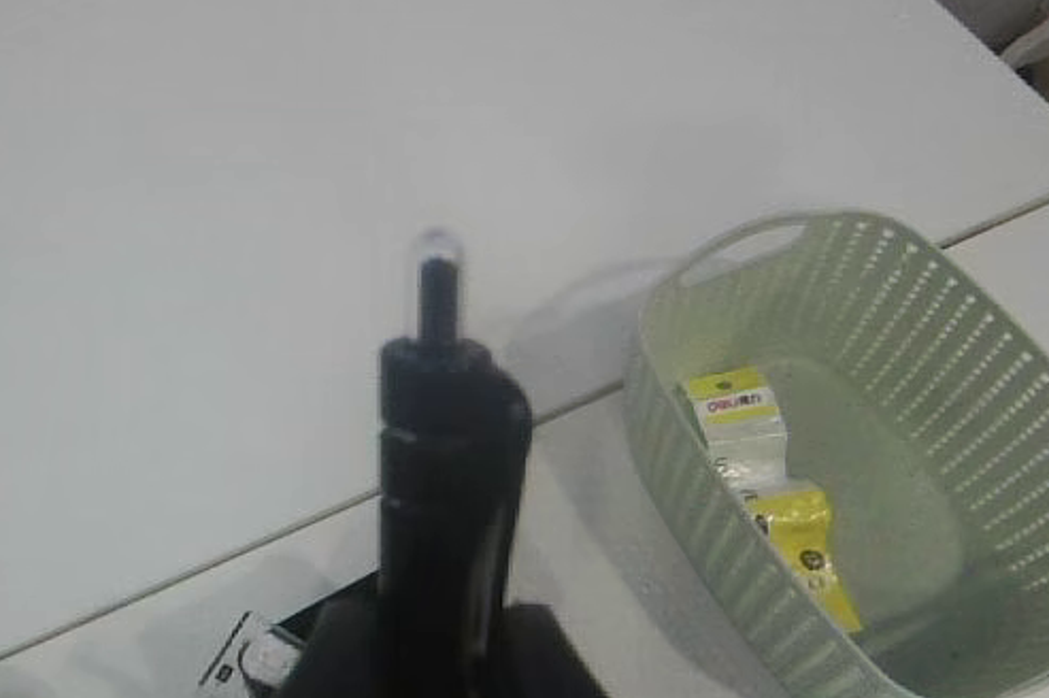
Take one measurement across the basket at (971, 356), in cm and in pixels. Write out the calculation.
Real span ~ 17.1 cm
Opposite edges: (700, 577), (1047, 357)
Span in the image = sqrt((1047 - 700)**2 + (577 - 357)**2) = 411 px
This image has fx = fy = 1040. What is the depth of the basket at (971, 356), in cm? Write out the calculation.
Distance from the camera = focal length * real span / span in the image = 1040 * 17.1 / 411 = 43.3 cm
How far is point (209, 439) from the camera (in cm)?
51.3
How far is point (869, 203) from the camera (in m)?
0.608
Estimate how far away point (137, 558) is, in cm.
47.8
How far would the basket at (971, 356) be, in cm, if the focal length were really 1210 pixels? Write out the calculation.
Distance from the camera = focal length * real span / span in the image = 1210 * 17.1 / 411 = 50.3 cm
